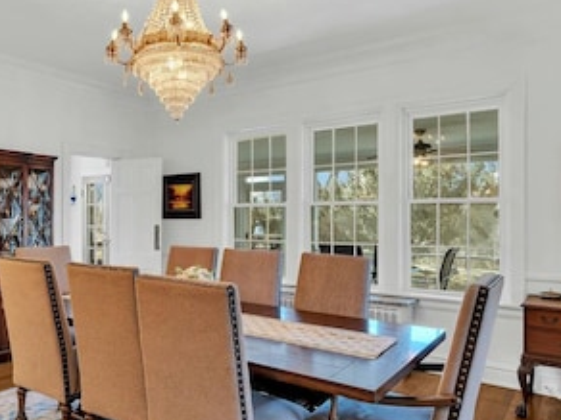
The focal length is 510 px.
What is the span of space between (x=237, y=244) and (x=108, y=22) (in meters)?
2.73

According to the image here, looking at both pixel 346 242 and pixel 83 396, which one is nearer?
pixel 83 396

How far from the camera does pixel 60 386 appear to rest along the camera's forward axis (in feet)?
8.42

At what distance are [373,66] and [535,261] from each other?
6.85 ft

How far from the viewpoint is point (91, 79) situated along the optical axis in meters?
5.26

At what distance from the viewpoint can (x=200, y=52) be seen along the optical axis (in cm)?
266

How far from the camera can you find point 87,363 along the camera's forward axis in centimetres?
233

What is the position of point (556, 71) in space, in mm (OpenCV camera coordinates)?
(1970, -1022, 4189)

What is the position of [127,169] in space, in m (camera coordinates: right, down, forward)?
(-1.86, -0.48, 5.84)

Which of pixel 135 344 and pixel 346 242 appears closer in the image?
pixel 135 344

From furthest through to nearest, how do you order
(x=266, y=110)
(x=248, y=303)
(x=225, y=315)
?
(x=266, y=110) > (x=248, y=303) > (x=225, y=315)

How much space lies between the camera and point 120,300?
2.14 m

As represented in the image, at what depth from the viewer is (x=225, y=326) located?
72.2 inches

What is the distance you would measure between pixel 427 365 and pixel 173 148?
3.54 m

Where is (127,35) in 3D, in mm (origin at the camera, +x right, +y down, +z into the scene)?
(-825, -926, 2595)

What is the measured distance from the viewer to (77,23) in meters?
3.76

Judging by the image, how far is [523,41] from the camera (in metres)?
4.28

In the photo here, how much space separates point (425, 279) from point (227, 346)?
3.19m

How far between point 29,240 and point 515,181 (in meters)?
4.20

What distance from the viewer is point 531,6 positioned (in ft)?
13.2

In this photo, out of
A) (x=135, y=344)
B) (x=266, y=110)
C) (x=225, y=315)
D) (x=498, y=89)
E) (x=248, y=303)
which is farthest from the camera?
(x=266, y=110)

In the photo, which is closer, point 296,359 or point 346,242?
point 296,359

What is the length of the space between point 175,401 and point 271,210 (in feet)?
11.5
